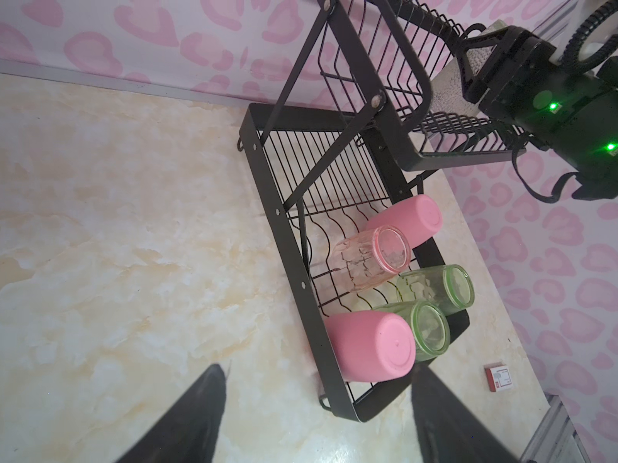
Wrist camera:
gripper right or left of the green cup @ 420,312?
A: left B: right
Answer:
A
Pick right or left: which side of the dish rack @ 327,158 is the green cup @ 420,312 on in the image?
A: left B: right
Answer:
B
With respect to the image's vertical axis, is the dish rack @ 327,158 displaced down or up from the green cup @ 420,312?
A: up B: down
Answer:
A
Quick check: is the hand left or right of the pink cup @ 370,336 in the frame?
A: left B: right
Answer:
A
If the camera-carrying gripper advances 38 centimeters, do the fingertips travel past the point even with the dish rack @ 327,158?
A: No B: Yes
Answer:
B
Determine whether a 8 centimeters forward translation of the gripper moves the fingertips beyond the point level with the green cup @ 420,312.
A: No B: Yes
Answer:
A
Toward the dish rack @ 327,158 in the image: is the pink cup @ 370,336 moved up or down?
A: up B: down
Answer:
A
